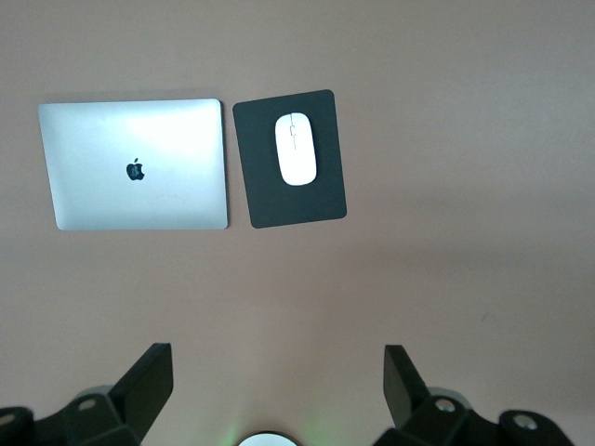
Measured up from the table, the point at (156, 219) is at zero millimetres.
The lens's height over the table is six hundred millimetres.
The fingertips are four hundred fifty-two millimetres off the table.
